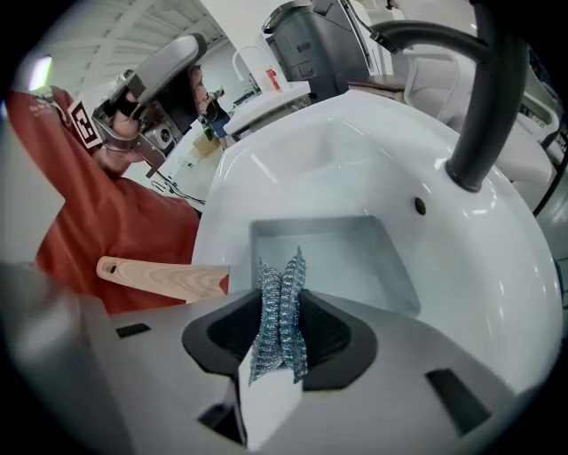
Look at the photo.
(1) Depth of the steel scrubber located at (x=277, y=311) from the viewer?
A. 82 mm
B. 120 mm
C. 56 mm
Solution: A
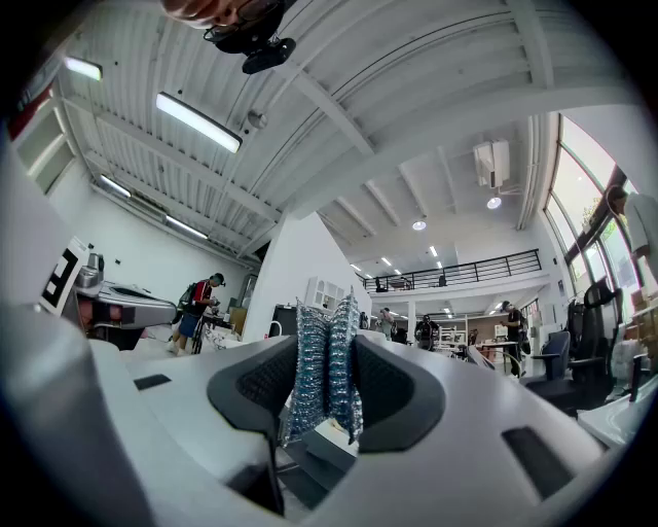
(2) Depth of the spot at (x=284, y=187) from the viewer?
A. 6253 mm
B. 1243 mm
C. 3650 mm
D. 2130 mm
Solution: D
